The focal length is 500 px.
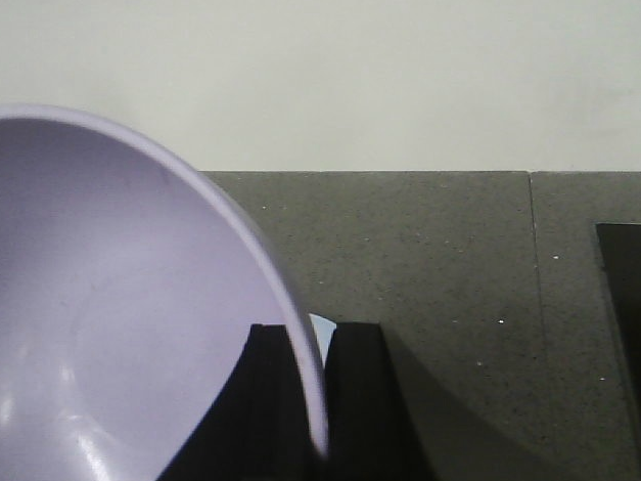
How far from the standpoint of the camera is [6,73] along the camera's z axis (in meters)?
0.763

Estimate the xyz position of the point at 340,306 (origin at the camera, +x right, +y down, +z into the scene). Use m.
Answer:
(0.021, 0.068, 0.527)

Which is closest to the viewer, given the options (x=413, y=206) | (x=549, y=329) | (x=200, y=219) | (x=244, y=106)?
(x=200, y=219)

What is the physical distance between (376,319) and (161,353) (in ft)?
1.211

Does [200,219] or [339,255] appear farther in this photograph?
[339,255]

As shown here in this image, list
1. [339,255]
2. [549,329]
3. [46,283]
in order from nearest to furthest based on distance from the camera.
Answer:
[46,283], [549,329], [339,255]

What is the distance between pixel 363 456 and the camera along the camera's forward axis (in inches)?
2.95

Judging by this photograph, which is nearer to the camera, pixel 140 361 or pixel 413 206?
pixel 140 361

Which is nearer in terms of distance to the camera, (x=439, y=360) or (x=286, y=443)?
(x=286, y=443)

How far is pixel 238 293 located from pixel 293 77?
21.94 inches

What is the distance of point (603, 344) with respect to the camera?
445mm

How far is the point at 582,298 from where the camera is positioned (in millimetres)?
485

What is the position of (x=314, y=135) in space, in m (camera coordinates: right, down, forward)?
(-0.008, -0.145, 0.696)

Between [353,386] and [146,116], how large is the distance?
0.739m

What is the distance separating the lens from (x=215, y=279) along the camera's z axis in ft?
0.460

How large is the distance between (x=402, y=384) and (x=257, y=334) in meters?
0.033

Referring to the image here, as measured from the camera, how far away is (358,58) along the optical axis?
0.609 m

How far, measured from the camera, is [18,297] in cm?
15.5

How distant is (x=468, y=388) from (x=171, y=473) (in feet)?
1.325

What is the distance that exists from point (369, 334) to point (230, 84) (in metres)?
0.627

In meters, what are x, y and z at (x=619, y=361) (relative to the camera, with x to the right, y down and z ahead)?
(0.248, 0.101, 0.430)

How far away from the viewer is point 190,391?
152 mm

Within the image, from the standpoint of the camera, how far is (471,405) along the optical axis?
1.387ft
